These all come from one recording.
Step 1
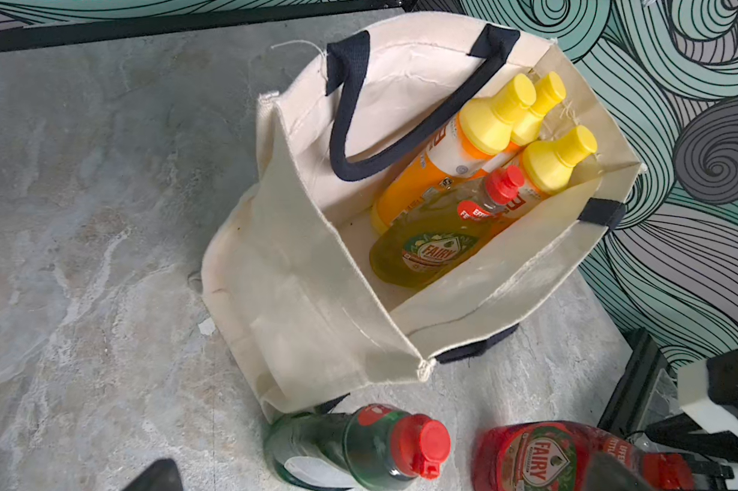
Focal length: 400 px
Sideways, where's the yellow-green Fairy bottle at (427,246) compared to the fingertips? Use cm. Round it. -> 5 centimeters to the right.
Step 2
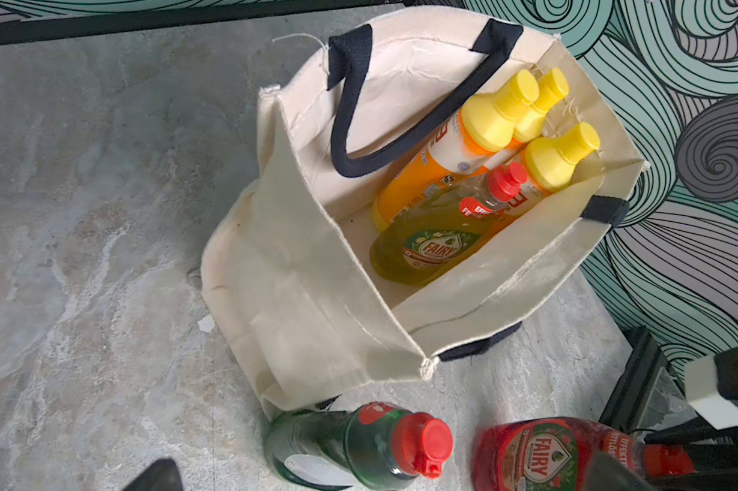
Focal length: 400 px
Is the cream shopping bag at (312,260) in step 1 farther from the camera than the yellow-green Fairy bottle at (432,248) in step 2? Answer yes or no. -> No.
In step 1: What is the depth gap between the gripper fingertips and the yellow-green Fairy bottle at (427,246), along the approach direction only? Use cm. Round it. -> Approx. 32 centimeters.
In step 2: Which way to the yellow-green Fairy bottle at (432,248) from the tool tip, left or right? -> Right.
